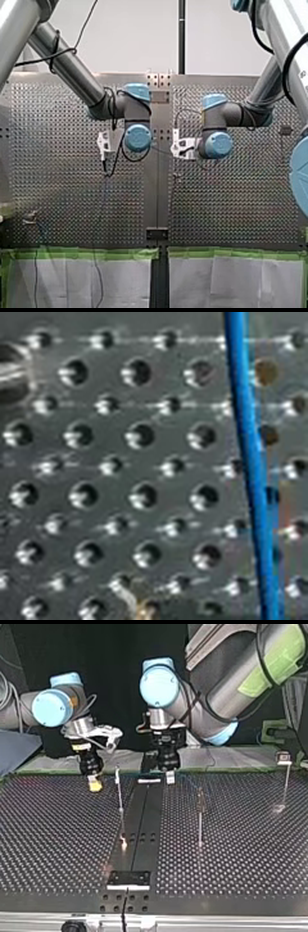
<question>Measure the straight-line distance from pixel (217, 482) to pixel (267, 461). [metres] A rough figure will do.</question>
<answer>0.02 m</answer>
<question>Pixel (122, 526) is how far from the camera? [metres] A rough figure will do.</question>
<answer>0.30 m</answer>
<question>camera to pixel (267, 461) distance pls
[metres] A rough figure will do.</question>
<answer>0.28 m</answer>
